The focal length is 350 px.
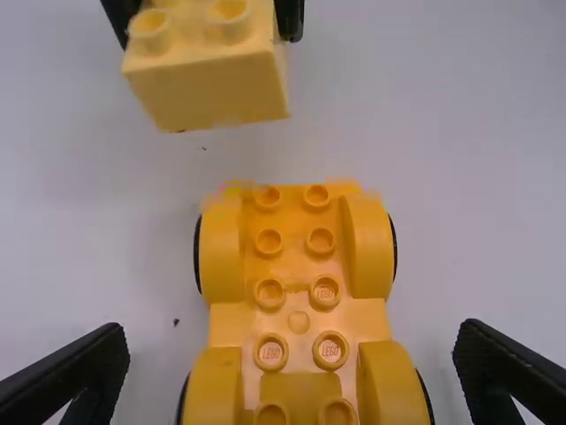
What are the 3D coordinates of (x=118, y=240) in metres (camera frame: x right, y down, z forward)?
(-0.066, 0.009, 0.131)

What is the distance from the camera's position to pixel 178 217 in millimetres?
136

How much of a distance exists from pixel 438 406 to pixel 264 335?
6.1cm

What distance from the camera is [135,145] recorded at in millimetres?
154

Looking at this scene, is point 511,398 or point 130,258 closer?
point 511,398

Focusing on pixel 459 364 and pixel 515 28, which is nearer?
pixel 459 364

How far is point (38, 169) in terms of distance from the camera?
146 millimetres

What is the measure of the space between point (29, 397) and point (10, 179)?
11.9 cm

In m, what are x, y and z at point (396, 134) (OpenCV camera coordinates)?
(0.049, -0.038, 0.160)

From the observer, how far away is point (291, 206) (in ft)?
0.372

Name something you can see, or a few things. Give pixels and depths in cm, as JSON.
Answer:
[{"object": "yellow-orange wheeled chassis", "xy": [298, 305], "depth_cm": 9.8}]

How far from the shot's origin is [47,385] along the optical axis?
6.5cm

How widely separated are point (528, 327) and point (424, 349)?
38 millimetres

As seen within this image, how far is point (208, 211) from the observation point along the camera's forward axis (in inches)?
4.02

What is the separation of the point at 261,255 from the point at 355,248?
0.028 m

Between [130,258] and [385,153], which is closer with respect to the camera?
[130,258]

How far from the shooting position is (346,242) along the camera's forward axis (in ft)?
0.344

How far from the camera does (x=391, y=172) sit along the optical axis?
14.9 cm
